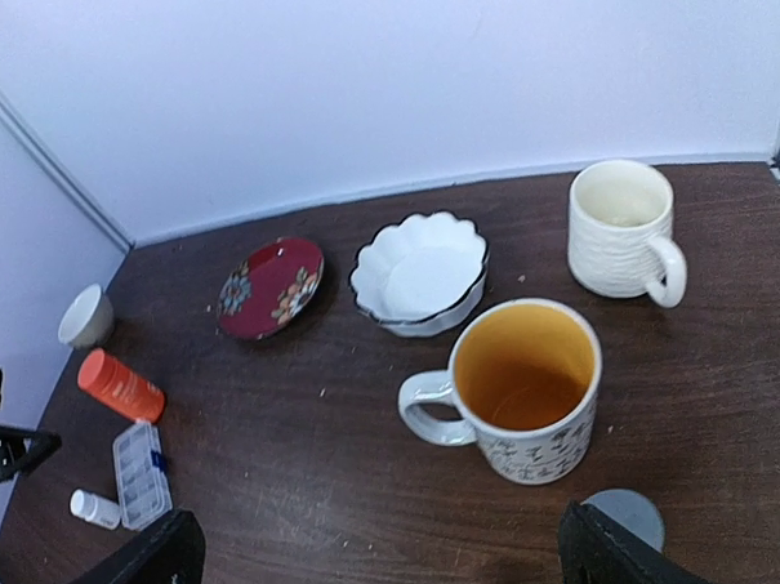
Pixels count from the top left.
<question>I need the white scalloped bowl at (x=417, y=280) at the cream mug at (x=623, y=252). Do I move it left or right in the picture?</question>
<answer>right</answer>
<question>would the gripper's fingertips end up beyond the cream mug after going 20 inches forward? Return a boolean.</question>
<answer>true</answer>
